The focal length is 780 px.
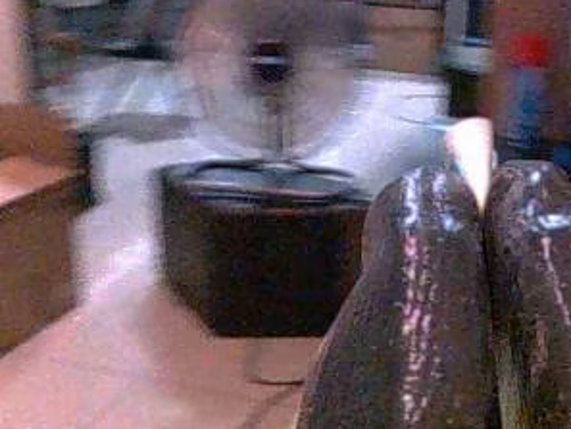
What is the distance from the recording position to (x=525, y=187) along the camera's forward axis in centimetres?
8.5

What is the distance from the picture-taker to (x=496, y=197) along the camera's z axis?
0.286 ft

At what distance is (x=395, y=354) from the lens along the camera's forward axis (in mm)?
63

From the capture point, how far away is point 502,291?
72 millimetres
